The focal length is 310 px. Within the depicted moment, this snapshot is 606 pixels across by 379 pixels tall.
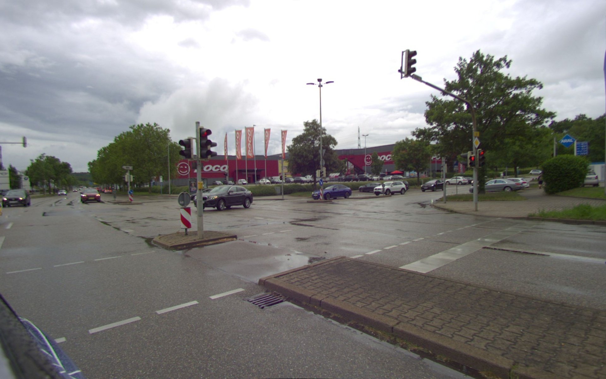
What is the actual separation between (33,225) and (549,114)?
2910cm

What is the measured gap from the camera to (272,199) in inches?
1429

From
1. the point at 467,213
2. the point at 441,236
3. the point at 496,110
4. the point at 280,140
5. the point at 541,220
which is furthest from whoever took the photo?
the point at 280,140

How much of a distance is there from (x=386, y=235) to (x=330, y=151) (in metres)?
31.1

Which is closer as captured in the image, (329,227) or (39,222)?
(329,227)

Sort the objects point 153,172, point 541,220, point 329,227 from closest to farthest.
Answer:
1. point 329,227
2. point 541,220
3. point 153,172

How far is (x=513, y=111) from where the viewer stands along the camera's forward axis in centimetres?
2168

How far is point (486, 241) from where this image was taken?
7581 millimetres

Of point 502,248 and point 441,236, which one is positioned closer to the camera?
point 502,248

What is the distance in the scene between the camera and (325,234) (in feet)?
29.8

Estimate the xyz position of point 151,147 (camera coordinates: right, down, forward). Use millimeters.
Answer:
(-28125, -7558, 60497)

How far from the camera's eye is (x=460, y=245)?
285 inches

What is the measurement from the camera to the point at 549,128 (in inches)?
918

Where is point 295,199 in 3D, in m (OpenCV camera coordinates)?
(-0.32, 1.20, 36.65)

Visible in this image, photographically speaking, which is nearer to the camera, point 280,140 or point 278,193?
point 278,193

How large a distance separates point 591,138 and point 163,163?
75301 millimetres

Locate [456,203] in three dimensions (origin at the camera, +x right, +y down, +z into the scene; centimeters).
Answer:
(993, 91, 1973)

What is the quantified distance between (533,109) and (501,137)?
757 cm

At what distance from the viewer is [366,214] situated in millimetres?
15192

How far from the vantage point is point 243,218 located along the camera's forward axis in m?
14.2

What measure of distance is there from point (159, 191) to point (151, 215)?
5780 cm

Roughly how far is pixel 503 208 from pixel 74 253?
1748 centimetres

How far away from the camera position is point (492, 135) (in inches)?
925
